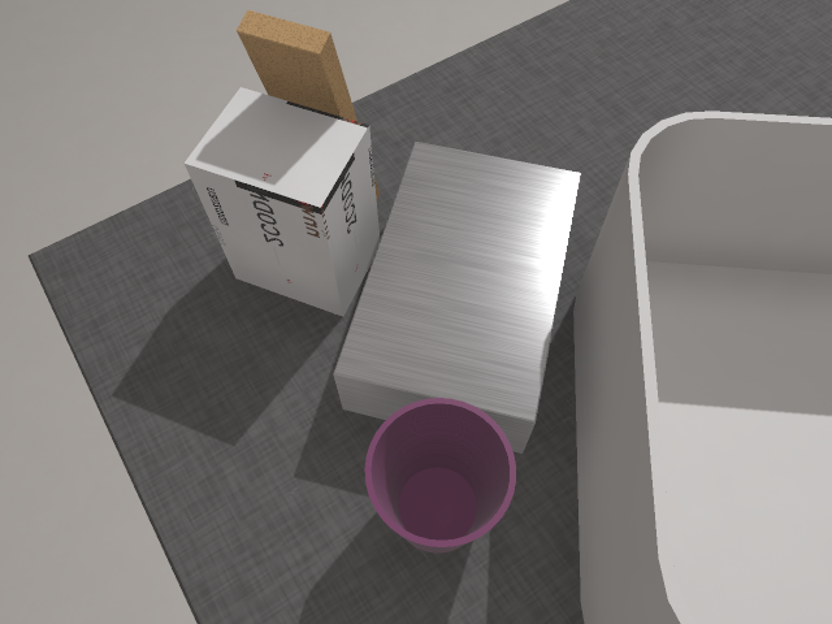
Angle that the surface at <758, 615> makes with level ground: 0 degrees
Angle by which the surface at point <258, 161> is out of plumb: 90 degrees
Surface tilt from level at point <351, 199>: 90 degrees
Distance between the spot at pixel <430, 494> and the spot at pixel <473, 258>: 13.8 cm
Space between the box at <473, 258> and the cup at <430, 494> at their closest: 1.0 cm
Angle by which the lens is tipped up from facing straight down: 29 degrees
